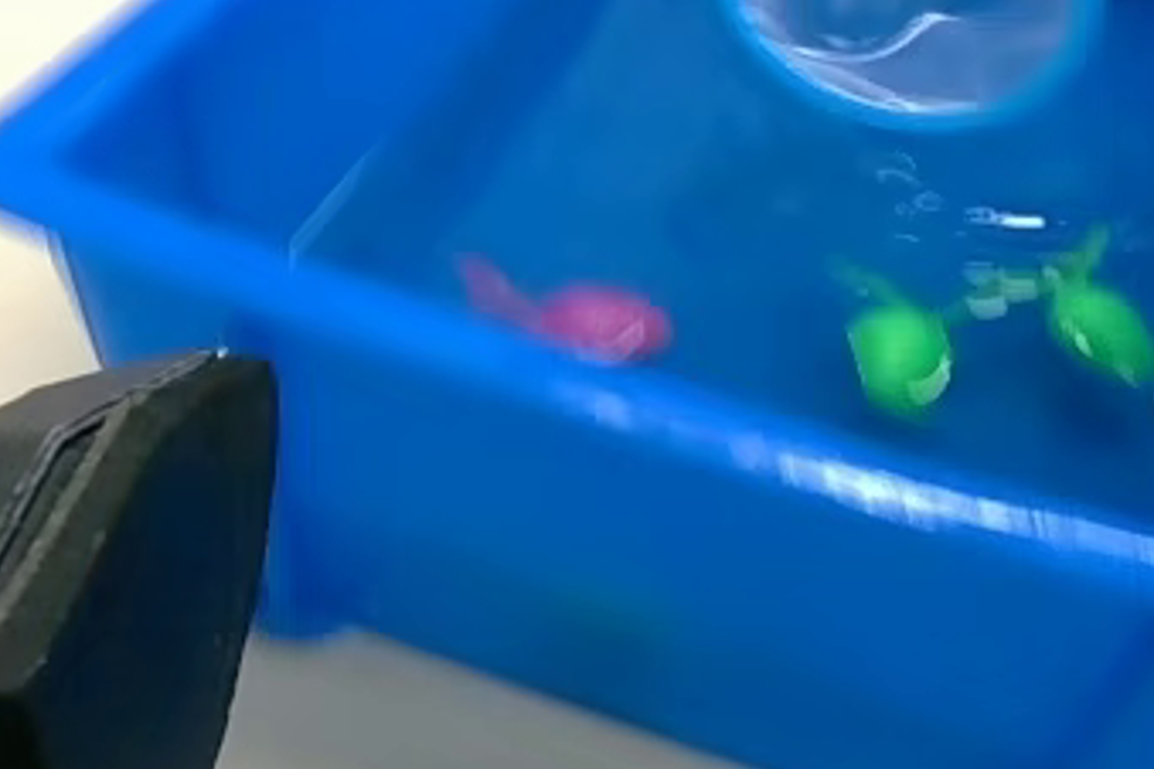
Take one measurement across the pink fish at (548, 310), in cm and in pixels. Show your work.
Physical size ≈ 3.8 cm
Edges: (468, 293), (668, 337)
Size in pixels = √((668 - 468)² + (337 - 293)²) = 205 px
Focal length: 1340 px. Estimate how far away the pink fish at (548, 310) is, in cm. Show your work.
Distance from the camera = focal length × physical size / size in pixels = 1340 × 3.8 / 205 = 24.8 cm
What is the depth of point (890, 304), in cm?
24.9
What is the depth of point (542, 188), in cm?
27.6
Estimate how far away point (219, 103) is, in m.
0.212
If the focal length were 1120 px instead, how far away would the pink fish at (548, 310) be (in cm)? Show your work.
Distance from the camera = focal length × physical size / size in pixels = 1120 × 3.8 / 205 = 20.8 cm
